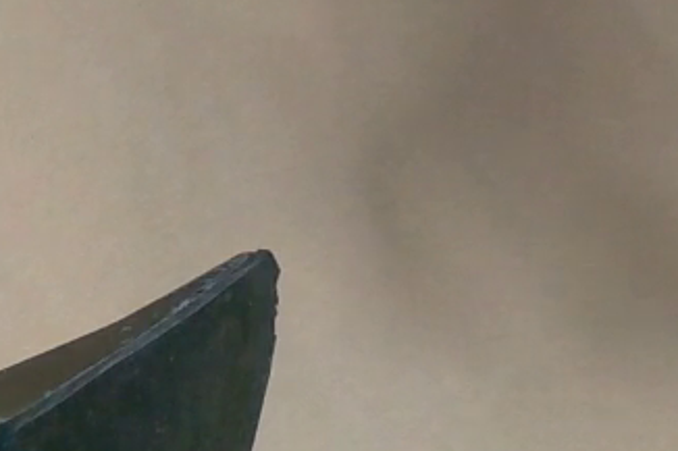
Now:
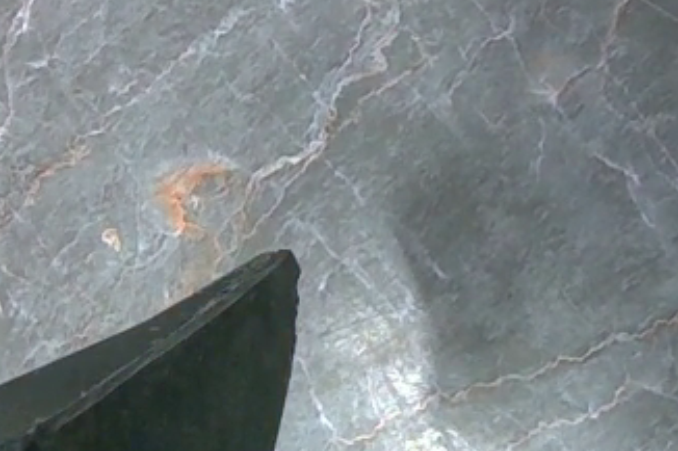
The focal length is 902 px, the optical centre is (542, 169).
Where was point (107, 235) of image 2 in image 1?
out of view
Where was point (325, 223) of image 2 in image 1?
hidden
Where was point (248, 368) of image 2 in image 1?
on the gripper
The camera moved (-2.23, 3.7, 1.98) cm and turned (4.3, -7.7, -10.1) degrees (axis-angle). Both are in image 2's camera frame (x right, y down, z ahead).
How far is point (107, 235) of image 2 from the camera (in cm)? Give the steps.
Match in image 1: out of view, so can't triangulate
Depth ~ 19.3 cm
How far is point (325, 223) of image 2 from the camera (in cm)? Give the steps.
Match in image 1: hidden, so can't triangulate
Depth ~ 18.2 cm
